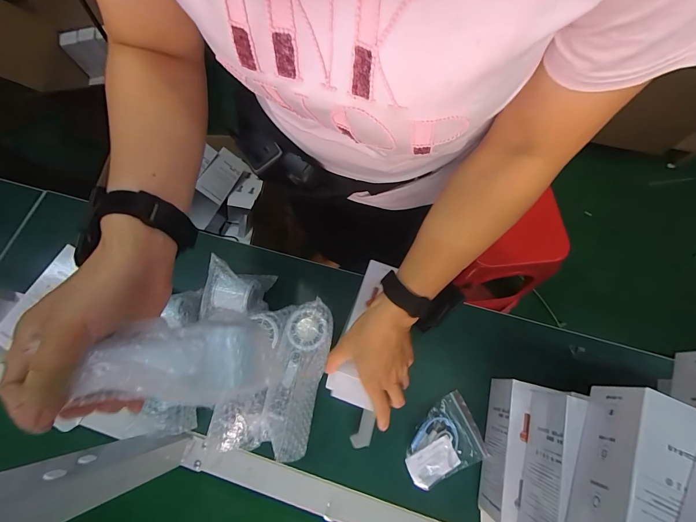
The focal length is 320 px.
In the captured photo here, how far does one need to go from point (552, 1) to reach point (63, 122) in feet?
5.658

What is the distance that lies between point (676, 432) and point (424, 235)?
0.268m

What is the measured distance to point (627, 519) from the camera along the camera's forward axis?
245mm

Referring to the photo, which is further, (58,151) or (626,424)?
(58,151)

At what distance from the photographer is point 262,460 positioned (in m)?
0.456

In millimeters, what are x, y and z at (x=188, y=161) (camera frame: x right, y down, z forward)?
(-147, -91, 297)

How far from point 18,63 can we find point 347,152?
178.7 cm

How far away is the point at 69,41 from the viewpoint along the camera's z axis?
1335 mm

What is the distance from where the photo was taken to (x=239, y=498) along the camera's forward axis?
0.555 m

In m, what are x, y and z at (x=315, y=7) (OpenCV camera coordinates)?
(-0.017, -0.132, 0.169)

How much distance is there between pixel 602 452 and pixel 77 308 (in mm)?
439

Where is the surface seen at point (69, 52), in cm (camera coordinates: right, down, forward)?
(-115.1, -86.1, 133.3)

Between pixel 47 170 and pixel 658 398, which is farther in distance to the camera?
pixel 47 170

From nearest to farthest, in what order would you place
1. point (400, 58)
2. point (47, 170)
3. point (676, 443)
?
point (400, 58), point (676, 443), point (47, 170)

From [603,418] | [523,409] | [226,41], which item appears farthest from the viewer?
[523,409]

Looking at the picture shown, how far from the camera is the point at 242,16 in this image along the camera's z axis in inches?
6.92

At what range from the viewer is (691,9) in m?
0.154

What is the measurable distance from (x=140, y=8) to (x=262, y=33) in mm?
168

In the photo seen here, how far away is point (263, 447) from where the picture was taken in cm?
44.7

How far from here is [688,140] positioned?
1342 millimetres

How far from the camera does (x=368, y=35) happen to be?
6.58 inches

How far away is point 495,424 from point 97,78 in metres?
1.907

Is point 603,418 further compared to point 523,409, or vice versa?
point 523,409
